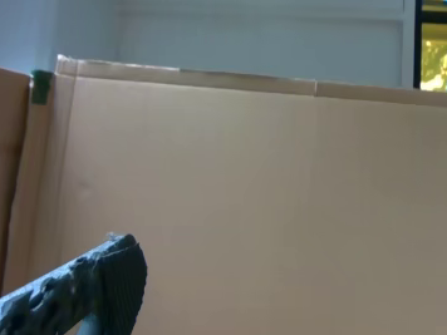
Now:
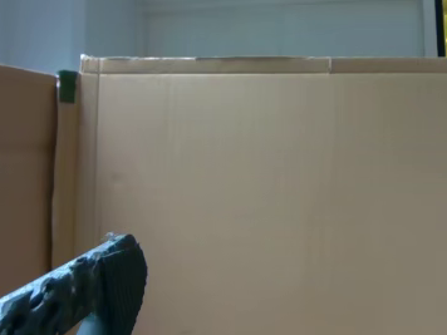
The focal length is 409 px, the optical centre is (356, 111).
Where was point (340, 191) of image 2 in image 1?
[316, 214]
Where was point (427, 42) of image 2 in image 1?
[404, 65]
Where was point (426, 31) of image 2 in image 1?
[403, 56]
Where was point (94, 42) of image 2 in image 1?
[64, 36]
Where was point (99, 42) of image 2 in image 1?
[69, 36]
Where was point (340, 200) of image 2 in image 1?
[315, 222]
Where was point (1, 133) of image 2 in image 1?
out of view
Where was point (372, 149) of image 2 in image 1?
[350, 174]
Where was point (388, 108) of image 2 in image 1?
[369, 135]
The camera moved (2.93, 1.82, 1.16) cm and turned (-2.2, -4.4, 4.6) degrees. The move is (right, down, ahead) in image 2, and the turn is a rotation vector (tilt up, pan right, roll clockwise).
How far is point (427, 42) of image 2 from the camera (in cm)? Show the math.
In image 1: (404, 65)
Lens distortion: small
Corrected for the turn = (404, 65) rotated by (2.2, 4.4, -4.6) degrees = (432, 43)
Parallax in x = 432 − 427 = 5 px, too small to triangulate
Depth by eye ≈ 238.8 cm
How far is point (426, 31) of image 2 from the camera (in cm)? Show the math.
In image 1: (403, 56)
Lens distortion: small
Corrected for the turn = (403, 56) rotated by (2.2, 4.4, -4.6) degrees = (430, 34)
Parallax in x = 430 − 426 = 4 px, too small to triangulate
Depth by eye ≈ 239.4 cm
